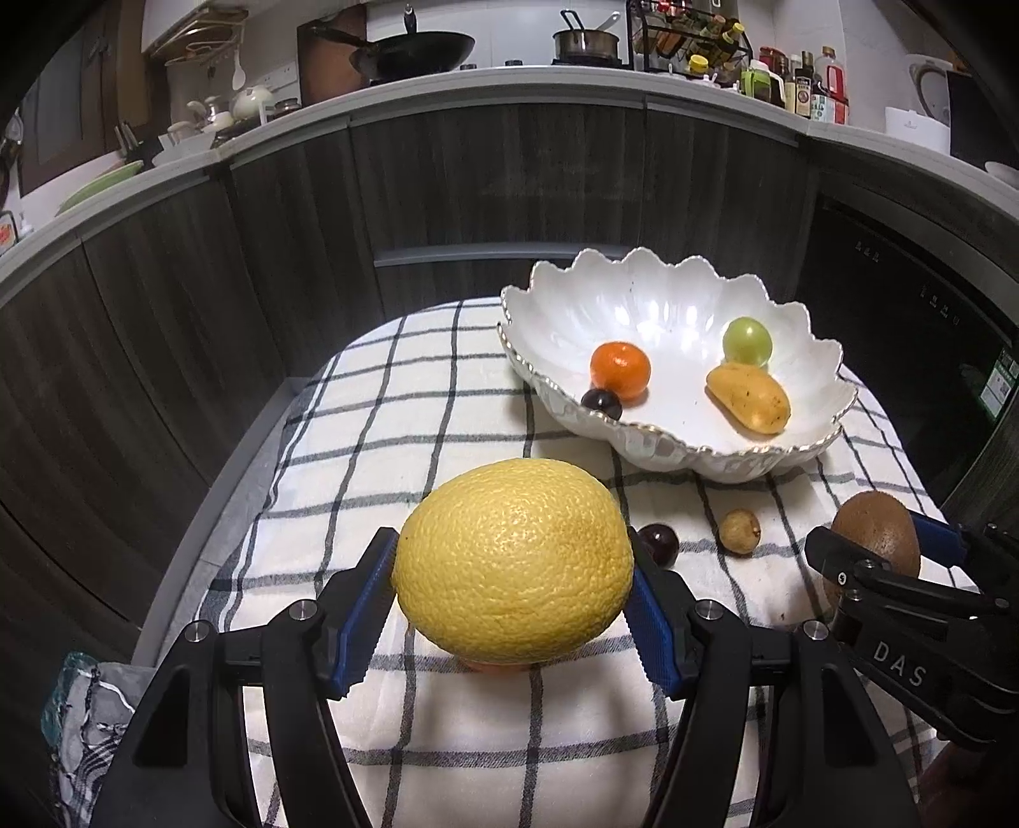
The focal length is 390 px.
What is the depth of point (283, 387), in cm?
105.1
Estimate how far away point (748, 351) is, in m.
0.282
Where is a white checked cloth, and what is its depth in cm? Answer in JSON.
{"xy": [564, 742], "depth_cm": 13.0}
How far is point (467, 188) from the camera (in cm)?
67.9
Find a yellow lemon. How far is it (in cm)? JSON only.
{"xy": [514, 562], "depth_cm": 7.4}
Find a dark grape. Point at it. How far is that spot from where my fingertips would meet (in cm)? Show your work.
Where the fingertips would meet: at (504, 534), depth ≈ 13.1 cm
Dark grape: at (603, 400), depth ≈ 25.4 cm
Ahead = object depth - fingertip depth = 25.4 - 13.1 = 12.3 cm
Right of the fingertips ≈ 6.5 cm
Down from the fingertips ≈ -5.5 cm
Total distance = sqrt(ahead^2 + right^2 + down^2) = sqrt(12.3^2 + 6.5^2 + (-5.5)^2) = 15.0 cm
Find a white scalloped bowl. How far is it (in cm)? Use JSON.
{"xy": [674, 311], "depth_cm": 36.3}
